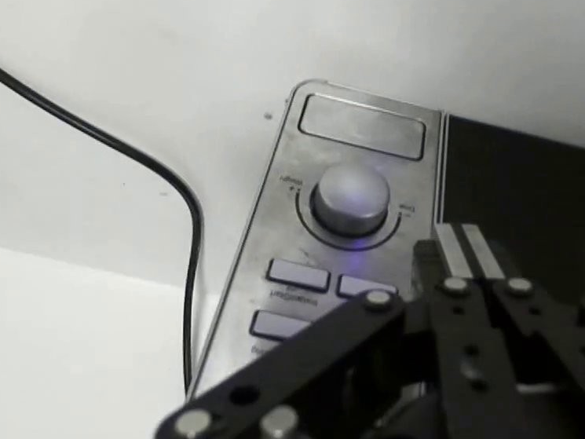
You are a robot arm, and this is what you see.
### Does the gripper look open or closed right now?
closed

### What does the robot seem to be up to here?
operating a kitchen appliance

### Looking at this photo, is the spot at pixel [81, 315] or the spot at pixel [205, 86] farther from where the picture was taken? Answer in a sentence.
The spot at pixel [81, 315] is the more distant one.

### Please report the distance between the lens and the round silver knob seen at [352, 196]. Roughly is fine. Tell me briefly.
216 millimetres.

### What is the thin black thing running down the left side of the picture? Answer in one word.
cable

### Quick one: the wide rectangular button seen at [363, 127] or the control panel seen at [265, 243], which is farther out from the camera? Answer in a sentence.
That would be the wide rectangular button.

